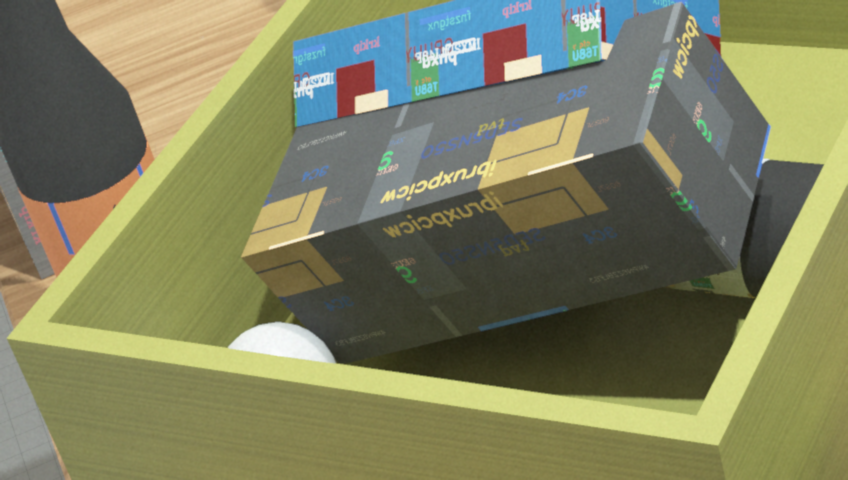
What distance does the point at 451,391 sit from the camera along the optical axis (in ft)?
2.64

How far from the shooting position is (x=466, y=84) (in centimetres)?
93.8

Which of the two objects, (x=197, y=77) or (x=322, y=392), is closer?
(x=322, y=392)

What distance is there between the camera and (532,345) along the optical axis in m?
1.00

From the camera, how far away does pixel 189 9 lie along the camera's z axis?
4.300 ft

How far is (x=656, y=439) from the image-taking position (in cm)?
76.3

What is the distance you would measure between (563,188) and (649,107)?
0.154 feet

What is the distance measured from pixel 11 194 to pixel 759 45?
379mm

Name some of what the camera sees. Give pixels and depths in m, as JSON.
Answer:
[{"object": "box", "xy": [515, 196], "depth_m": 0.880}]

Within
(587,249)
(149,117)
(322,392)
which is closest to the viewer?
(322,392)

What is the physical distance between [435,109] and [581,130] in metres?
0.10

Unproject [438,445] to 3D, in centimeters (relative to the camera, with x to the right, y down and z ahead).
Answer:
(0.5, 7.4, 81.7)

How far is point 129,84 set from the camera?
1.26m

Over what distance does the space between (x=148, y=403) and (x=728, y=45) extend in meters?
0.41

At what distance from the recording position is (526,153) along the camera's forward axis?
0.88 meters

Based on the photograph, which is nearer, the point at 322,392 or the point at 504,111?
the point at 322,392

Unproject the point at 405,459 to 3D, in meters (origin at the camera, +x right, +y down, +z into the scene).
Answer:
(-0.007, 0.081, 0.831)

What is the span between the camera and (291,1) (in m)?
1.05
